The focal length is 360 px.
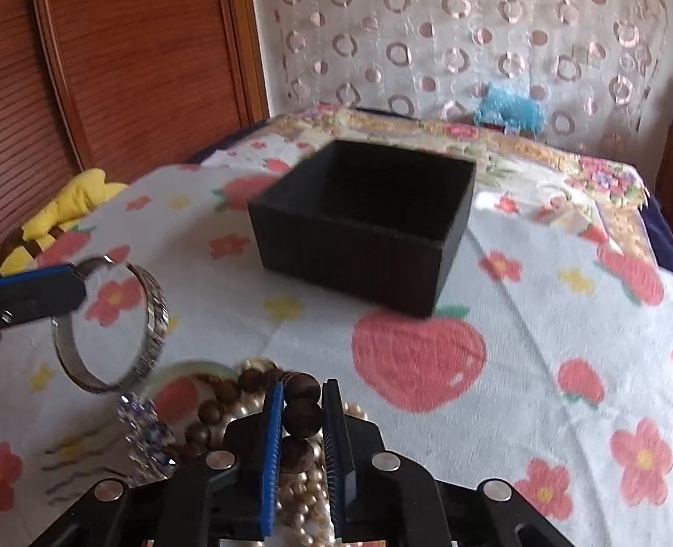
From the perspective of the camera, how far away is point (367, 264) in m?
0.21

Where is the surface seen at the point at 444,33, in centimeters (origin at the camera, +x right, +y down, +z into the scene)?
(60.2, -128.8, 156.6)

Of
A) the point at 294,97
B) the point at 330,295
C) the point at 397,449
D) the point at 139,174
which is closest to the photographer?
the point at 397,449

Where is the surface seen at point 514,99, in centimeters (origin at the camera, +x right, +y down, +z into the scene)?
(97.3, -95.0, 162.5)

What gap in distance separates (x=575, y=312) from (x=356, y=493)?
0.22 metres

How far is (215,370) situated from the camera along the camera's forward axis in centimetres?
18.5

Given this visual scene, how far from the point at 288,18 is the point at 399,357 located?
7.498 feet

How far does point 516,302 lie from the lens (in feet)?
0.74

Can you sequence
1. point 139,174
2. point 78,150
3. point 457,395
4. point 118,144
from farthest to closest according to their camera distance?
point 139,174
point 118,144
point 78,150
point 457,395

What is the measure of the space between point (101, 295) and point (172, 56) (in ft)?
3.30

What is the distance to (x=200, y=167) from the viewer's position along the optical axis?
1.418 feet

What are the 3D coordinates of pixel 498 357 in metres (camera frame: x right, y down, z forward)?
(0.096, 0.047, 0.193)

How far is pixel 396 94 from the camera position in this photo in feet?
6.25

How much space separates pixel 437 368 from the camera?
0.19 meters

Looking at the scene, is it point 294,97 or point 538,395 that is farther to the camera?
point 294,97

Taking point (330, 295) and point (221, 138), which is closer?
point (330, 295)

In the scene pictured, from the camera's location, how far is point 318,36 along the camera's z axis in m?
1.83

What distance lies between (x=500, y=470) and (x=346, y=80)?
7.231 feet

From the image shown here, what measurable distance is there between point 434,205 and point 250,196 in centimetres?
18.2

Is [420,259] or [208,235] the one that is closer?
[420,259]

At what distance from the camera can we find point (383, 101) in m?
1.96

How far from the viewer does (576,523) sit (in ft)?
0.37

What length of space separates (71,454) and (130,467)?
0.149ft
